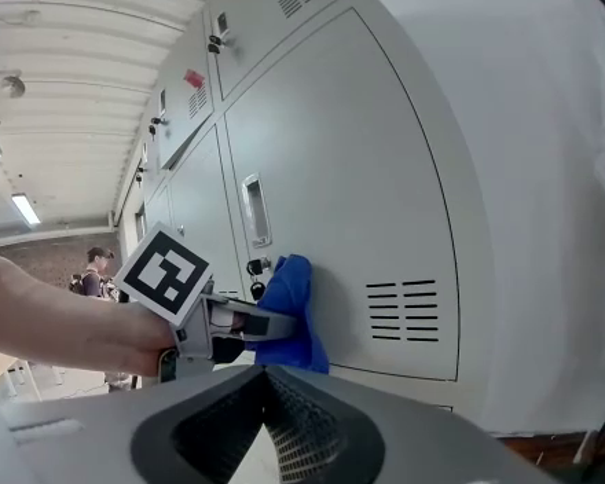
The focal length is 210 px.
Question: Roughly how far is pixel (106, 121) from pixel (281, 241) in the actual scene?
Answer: 2.61 m

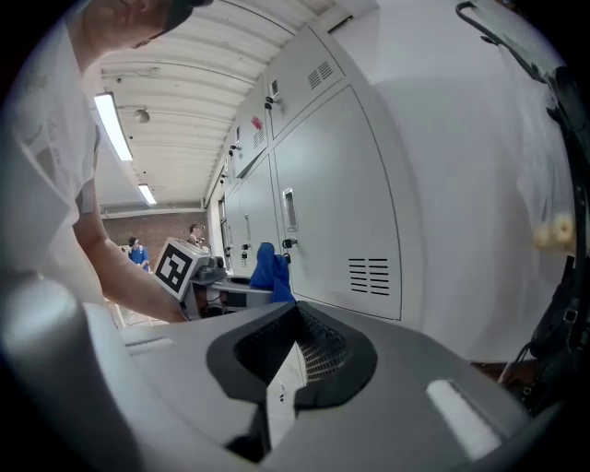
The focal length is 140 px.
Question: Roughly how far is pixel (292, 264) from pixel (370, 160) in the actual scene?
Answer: 0.28 m

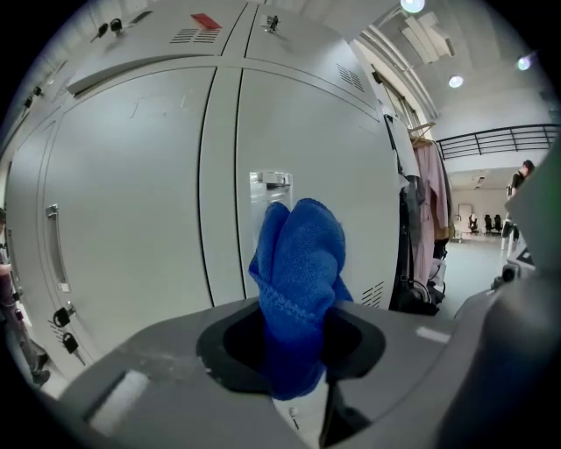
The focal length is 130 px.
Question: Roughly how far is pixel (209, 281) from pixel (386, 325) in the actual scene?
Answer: 0.13 m

